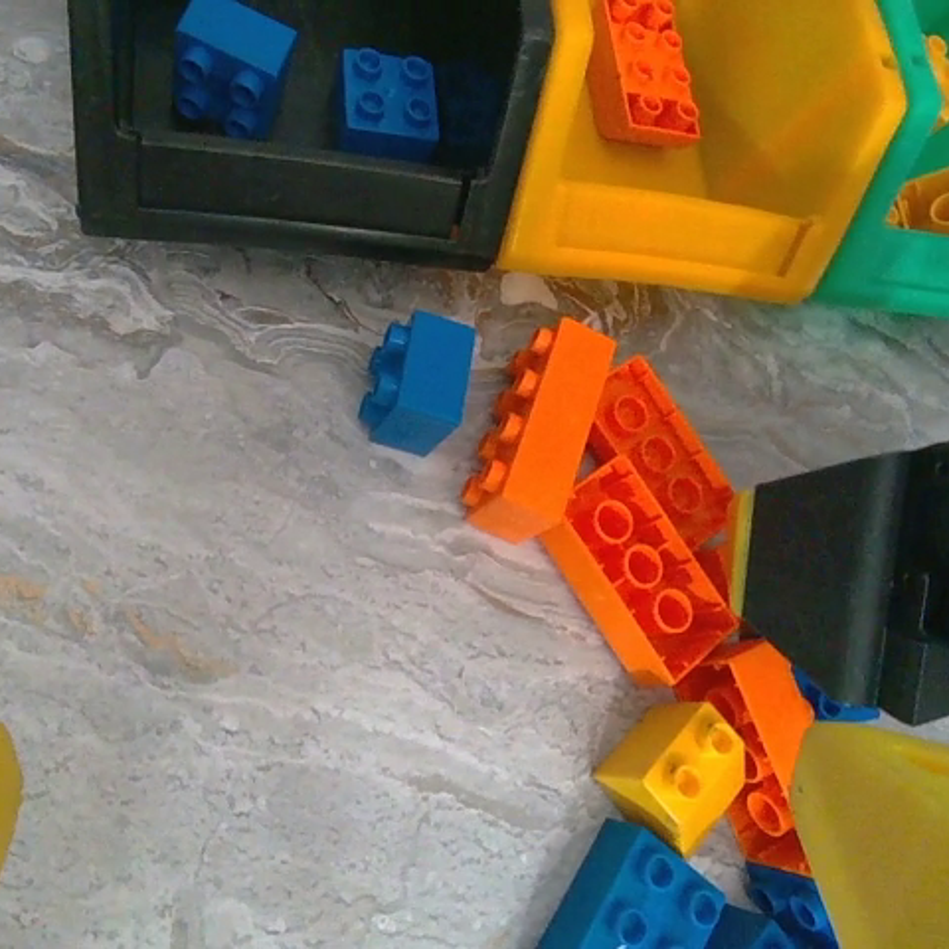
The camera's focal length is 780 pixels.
**Moving sideways, through which edge could the yellow-orange bin at <681, 228> leave the frame only after the longer trip: right or left?**
left

**Should a rope on the yellow-orange bin at <681, 228> be pulled leftwards to centre it in the frame?**
yes

